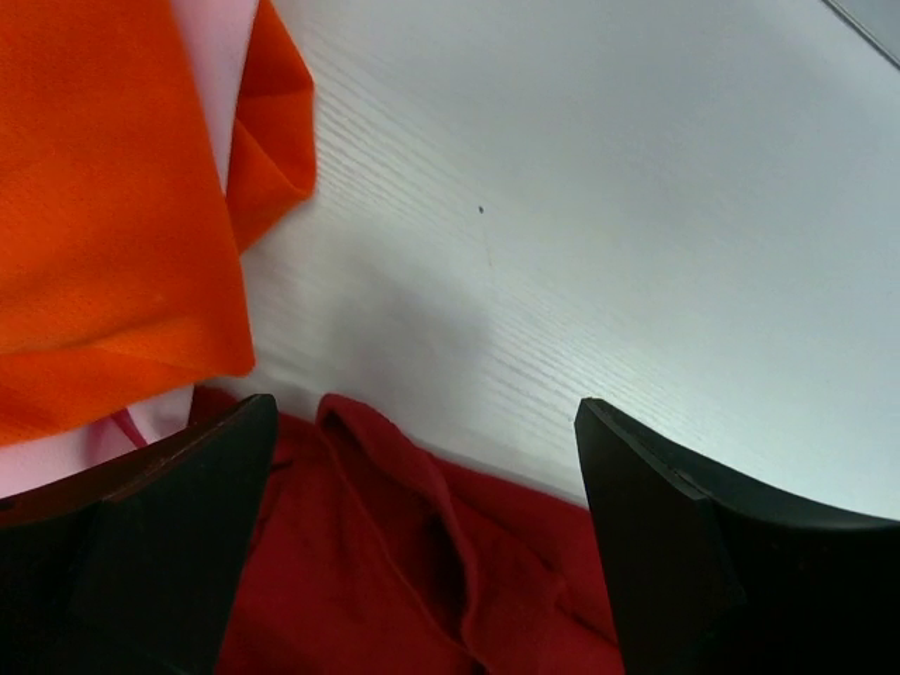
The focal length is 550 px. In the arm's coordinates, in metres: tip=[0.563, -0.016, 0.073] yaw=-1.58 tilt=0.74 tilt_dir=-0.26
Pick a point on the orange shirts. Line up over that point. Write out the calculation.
Orange shirts: pixel (99, 211)
Spot straight below the gripper: (401, 373)
Error right in the image ≈ -0.067 m
Error up in the image ≈ 0.049 m
Image right, in the arm's axes = (cos(yaw), sin(yaw)) = (cos(-1.58), sin(-1.58)) = (-0.009, -1.000)
Image up, in the arm's axes = (-sin(yaw), cos(yaw)) = (1.000, -0.009)
Move = error right × image right + error up × image up = -0.067 × (-0.009, -1.000) + 0.049 × (1.000, -0.009) = (0.050, 0.067) m
New position = tip + move = (0.563, -0.016) + (0.050, 0.067) = (0.613, 0.051) m
Distance to move = √(0.050² + 0.067²) = 0.084 m
Already lined up (within 0.02 m)? 0.084 ≥ 0.02, so no
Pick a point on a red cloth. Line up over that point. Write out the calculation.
Red cloth: pixel (423, 564)
Spot straight below the gripper: (401, 373)
Error right in the image ≈ 0.007 m
Error up in the image ≈ -0.071 m
Image right, in the arm's axes = (cos(yaw), sin(yaw)) = (cos(-1.58), sin(-1.58)) = (-0.009, -1.000)
Image up, in the arm's axes = (-sin(yaw), cos(yaw)) = (1.000, -0.009)
Move = error right × image right + error up × image up = 0.007 × (-0.009, -1.000) + (-0.071) × (1.000, -0.009) = (-0.071, -0.006) m
New position = tip + move = (0.563, -0.016) + (-0.071, -0.006) = (0.492, -0.022) m
Distance to move = √((-0.071)² + (-0.006)²) = 0.071 m
Already lined up (within 0.02 m)? 0.071 ≥ 0.02, so no
